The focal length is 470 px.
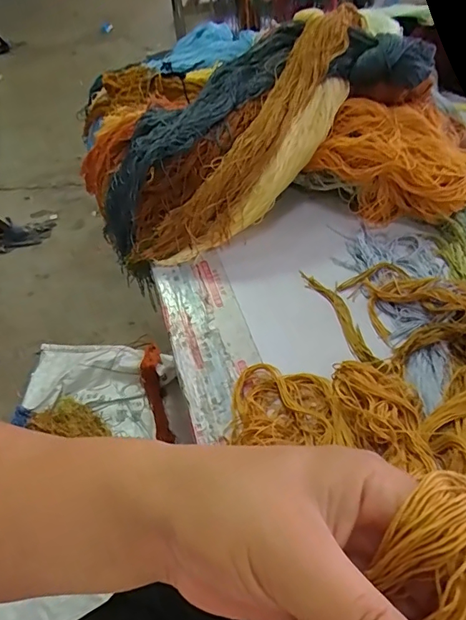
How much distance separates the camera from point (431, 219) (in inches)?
22.26

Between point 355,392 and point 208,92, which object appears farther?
point 208,92

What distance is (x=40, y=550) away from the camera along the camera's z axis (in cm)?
21.4

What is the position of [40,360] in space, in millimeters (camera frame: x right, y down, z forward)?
(-507, 133, 1216)

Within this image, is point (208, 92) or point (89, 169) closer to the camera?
point (208, 92)

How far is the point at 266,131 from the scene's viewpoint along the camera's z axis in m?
0.54

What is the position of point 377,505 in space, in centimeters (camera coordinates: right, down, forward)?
(5.0, 6.7, 15.9)

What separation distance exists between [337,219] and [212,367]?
0.923 feet

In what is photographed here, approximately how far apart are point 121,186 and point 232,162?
13.6 cm

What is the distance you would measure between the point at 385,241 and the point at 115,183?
332 mm

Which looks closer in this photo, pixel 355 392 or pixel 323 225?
pixel 355 392

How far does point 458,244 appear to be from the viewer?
1.755 feet

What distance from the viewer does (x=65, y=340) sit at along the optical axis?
4.186ft

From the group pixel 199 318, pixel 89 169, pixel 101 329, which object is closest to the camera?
pixel 199 318

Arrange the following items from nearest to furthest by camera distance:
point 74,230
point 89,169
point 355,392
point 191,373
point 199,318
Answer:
point 355,392, point 191,373, point 199,318, point 89,169, point 74,230

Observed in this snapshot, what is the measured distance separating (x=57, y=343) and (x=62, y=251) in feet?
1.37

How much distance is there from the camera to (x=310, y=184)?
0.62 metres

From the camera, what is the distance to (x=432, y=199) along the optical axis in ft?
1.82

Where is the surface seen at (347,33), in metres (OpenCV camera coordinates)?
(0.137, -0.332, 0.571)

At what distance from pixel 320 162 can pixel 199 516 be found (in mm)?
502

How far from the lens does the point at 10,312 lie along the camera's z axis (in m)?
1.35

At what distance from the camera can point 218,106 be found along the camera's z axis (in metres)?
0.56

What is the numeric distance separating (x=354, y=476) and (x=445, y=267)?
0.43 m
